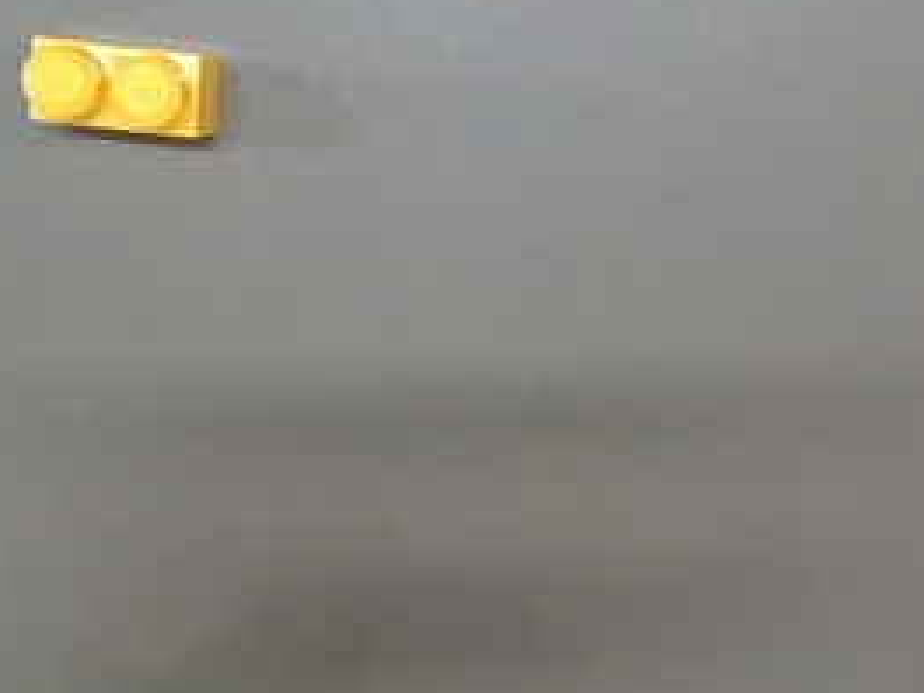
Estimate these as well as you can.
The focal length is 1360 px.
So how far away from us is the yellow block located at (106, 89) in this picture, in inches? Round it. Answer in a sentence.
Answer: The yellow block located at (106, 89) has a depth from the camera of 20 in.
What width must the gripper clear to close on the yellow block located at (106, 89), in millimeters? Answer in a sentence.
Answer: The true width of the yellow block located at (106, 89) is 32 mm.
